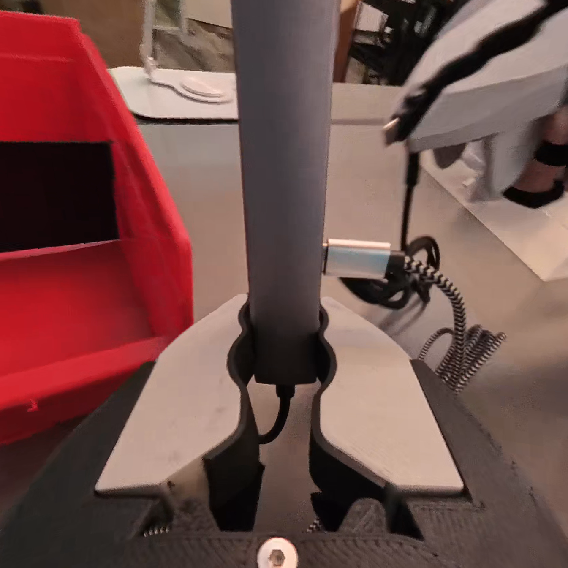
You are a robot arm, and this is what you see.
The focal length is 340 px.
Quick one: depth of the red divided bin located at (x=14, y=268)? Around 23.4 cm.
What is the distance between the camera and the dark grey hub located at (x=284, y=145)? Close to 8.3 cm.
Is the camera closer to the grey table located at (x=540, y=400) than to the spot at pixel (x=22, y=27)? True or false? true
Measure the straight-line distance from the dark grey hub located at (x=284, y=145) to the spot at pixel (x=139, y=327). Best guess: 17.5 cm.
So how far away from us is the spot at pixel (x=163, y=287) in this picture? It's about 16.9 cm away.
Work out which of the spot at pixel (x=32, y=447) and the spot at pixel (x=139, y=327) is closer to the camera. Pretty sure it's the spot at pixel (x=32, y=447).
